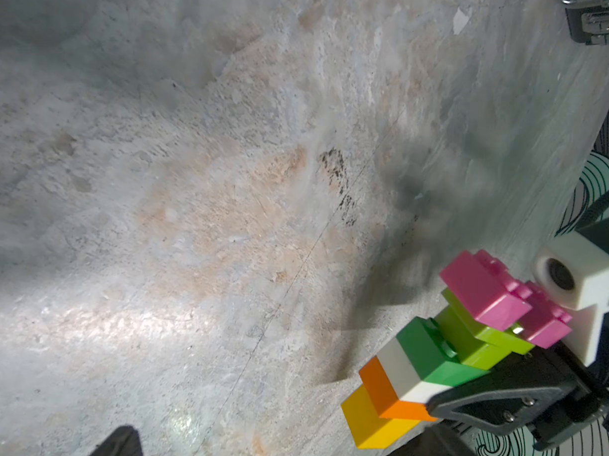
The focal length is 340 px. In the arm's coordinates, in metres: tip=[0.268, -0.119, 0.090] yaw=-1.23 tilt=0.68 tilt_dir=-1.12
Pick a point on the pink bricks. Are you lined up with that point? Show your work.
Pink bricks: at (481, 288)
Where the gripper would land if lowered vertically: (168, 306)
Offset right in the image ≈ 0.148 m
Offset up in the image ≈ -0.010 m, after correcting for the viewing angle (in raw pixels, the point is above the landing spot)
Image right, in the arm's axes = (cos(yaw), sin(yaw)) = (cos(-1.23), sin(-1.23)) = (0.334, -0.942)
Image up, in the arm's axes = (-sin(yaw), cos(yaw)) = (0.942, 0.334)
Move = offset right × image right + offset up × image up = 0.148 × (0.334, -0.942) + (-0.010) × (0.942, 0.334) = (0.040, -0.143) m
New position = tip + move = (0.268, -0.119) + (0.040, -0.143) = (0.308, -0.262) m
Length of the move = √(0.040² + (-0.143)²) = 0.148 m
Lined up (within 0.02 m)? 0.148 ≥ 0.02, so no
